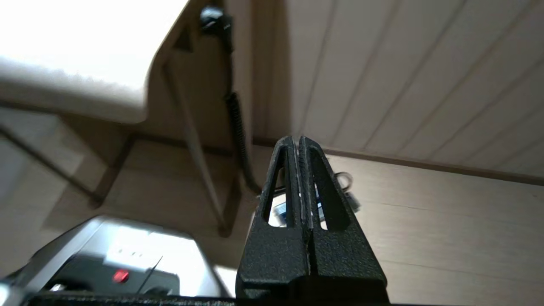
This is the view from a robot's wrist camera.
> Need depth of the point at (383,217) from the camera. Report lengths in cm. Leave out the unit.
105.6
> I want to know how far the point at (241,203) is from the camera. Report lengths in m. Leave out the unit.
1.124
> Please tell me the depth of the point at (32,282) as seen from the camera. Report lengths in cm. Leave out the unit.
61.8
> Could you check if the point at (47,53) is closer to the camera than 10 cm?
No.
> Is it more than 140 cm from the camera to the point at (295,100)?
No.
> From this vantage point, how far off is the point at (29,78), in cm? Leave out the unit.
26.4
